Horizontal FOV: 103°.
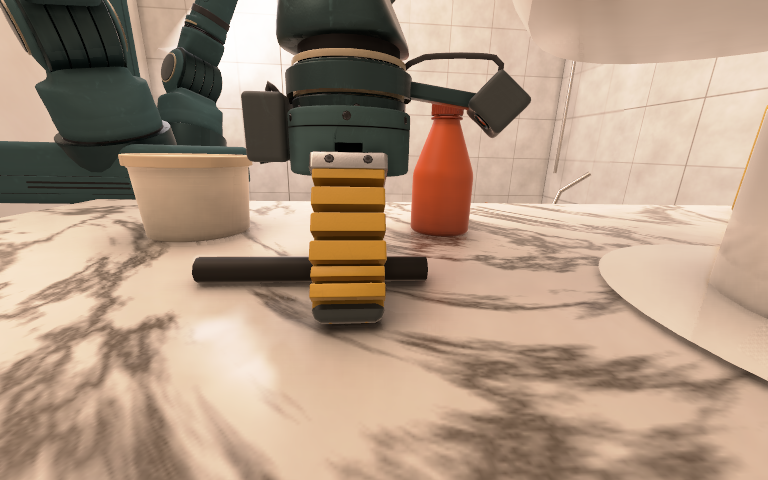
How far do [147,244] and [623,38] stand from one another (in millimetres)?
461

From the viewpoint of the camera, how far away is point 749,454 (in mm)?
88

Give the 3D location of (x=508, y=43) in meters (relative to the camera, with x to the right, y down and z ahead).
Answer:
(0.913, -1.442, 2.262)

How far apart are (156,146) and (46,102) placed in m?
0.146

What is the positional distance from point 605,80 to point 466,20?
3.332 feet

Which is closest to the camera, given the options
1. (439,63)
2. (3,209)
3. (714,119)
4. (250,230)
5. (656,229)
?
(250,230)

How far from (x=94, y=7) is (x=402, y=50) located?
54.1 centimetres

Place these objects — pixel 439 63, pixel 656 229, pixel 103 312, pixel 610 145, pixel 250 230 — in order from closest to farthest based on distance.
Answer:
pixel 103 312
pixel 250 230
pixel 656 229
pixel 610 145
pixel 439 63

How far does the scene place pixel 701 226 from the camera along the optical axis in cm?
37.9

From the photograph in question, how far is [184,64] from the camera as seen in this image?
0.735 metres

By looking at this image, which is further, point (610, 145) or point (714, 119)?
point (610, 145)

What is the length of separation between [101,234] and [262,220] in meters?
0.141

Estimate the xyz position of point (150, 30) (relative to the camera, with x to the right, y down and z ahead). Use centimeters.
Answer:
(-156.0, -140.0, 206.0)

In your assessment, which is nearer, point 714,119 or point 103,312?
point 103,312

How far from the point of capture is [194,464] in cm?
8.1

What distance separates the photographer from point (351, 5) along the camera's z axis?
136mm

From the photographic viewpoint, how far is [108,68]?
0.480 metres

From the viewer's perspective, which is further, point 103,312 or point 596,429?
point 103,312

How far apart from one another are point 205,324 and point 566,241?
12.02 inches

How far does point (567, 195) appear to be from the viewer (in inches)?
90.78

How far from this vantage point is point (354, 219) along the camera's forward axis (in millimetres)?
144

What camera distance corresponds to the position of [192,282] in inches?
7.44

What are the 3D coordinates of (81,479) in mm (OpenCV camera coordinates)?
(-75, 60, 77)
